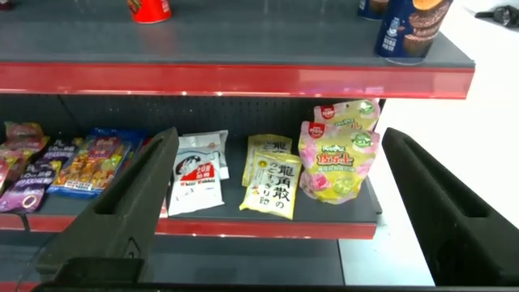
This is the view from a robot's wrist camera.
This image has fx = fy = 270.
Prompt: The yellow packet at [269, 198] width?
Response: about 0.119 m

Prompt: closest to cam between the can at [413, 17] and the yellow packet at [269, 198]?
Response: the can

Prompt: From the camera, how far is the white packet at [197, 190]?
Response: about 0.679 m

